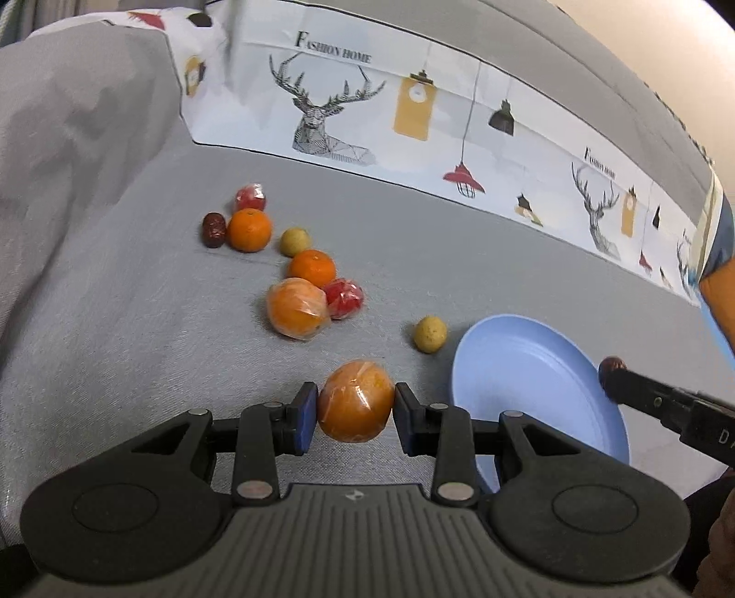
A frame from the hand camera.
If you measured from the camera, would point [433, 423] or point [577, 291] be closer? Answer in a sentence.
Between point [577, 291] and point [433, 423], the nearer to the camera turns out to be point [433, 423].
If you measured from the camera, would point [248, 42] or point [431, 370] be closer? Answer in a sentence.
Between point [431, 370] and point [248, 42], the nearer to the camera turns out to be point [431, 370].
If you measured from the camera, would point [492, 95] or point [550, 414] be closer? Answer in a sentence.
Between point [550, 414] and point [492, 95], the nearer to the camera turns out to be point [550, 414].
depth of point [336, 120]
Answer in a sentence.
Seen from the camera, point [336, 120] lies at a depth of 47.0 cm.
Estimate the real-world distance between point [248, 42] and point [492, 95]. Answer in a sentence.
Measured point to point, point [248, 42] and point [492, 95] are 42.6 cm apart.
